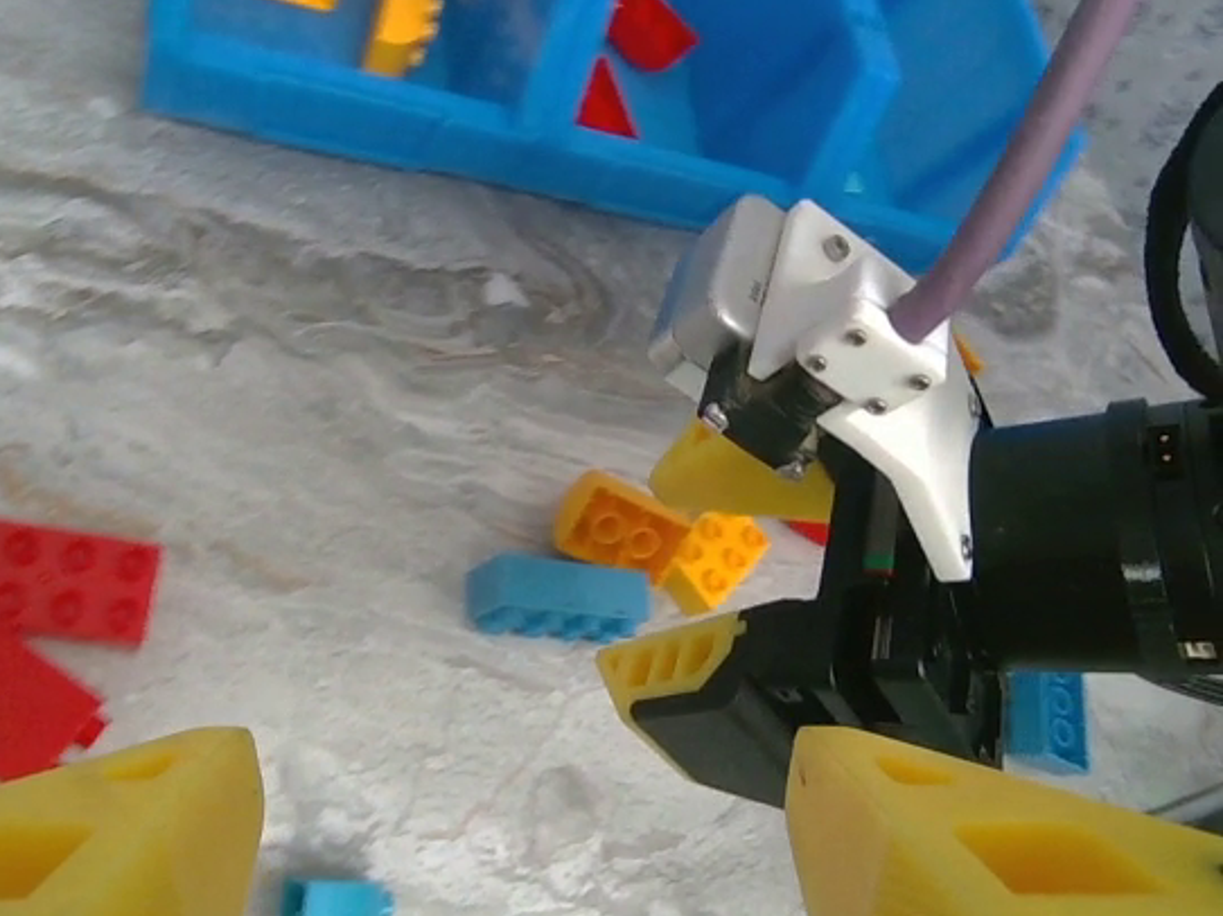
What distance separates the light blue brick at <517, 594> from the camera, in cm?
roughly 31.7 cm

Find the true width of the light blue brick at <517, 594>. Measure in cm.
roughly 2.7 cm

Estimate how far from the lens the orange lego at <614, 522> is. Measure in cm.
roughly 35.4 cm

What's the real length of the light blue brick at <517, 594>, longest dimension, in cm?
roughly 6.9 cm

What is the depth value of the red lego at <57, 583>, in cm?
roughly 26.5 cm

